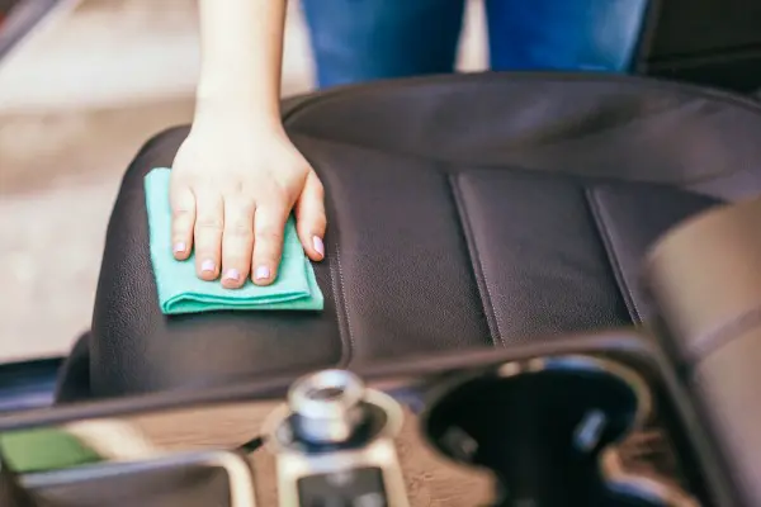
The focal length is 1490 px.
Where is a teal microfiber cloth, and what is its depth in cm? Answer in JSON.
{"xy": [213, 292], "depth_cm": 132.6}
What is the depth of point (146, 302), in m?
1.35
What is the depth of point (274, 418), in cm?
107.4
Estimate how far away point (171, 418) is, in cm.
109.3
